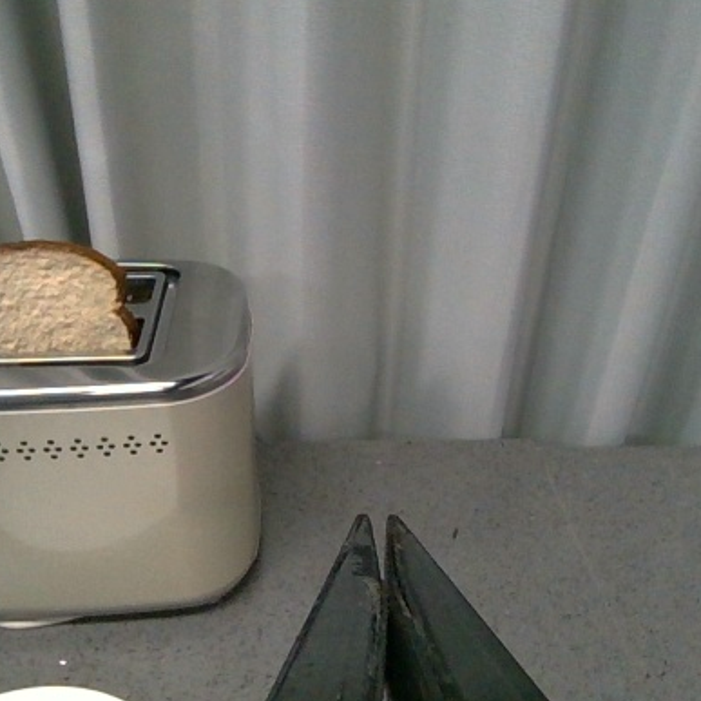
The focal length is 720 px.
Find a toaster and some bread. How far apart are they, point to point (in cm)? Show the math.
Toaster: at (11, 491), depth ≈ 38.3 cm
Bread: at (35, 296), depth ≈ 38.8 cm
Gap across the image ≈ 10.5 cm
Depth gap = 38.8 - 38.3 = 0.5 cm
Distance = √(gap across the image² + depth gap²) = √(10.5² + 0.5²) = 10.5 cm
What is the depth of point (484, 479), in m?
0.578
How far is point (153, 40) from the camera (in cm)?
49.1
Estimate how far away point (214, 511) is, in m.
0.416
